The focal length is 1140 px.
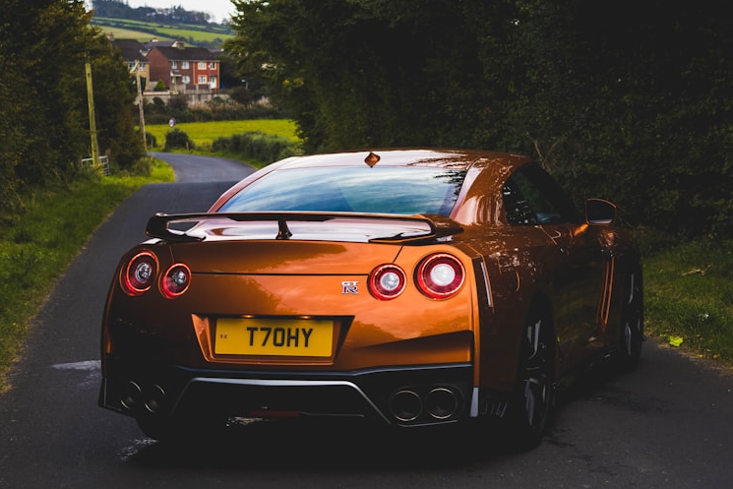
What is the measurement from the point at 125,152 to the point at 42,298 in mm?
47221

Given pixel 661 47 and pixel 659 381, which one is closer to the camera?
pixel 659 381

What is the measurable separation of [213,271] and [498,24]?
573 inches

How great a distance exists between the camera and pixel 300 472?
5042 mm

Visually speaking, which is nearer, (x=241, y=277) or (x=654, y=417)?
(x=241, y=277)

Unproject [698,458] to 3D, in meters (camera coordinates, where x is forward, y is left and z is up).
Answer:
(5.22, -1.55, -1.00)

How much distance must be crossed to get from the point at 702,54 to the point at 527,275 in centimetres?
727

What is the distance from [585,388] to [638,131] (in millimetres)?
6513

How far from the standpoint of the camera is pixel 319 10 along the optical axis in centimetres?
2854

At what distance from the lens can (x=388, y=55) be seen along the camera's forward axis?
2639 cm

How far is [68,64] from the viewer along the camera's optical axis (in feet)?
95.3

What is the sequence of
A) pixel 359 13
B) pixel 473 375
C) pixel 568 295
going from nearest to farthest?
1. pixel 473 375
2. pixel 568 295
3. pixel 359 13

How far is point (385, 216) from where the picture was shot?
4984mm

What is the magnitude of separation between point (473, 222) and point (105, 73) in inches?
2015

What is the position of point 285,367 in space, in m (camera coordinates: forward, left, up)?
(4.75, 0.34, -0.51)

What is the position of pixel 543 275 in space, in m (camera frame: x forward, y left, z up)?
(5.54, -0.87, -0.15)

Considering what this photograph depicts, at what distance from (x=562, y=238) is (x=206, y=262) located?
6.92 feet

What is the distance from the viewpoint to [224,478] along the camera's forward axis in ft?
16.3

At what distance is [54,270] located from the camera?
46.5ft

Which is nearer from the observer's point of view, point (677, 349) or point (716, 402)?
point (716, 402)

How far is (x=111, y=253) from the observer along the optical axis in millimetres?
16412

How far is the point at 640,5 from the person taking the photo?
12865mm

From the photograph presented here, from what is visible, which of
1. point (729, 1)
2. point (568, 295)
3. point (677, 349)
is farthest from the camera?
point (729, 1)
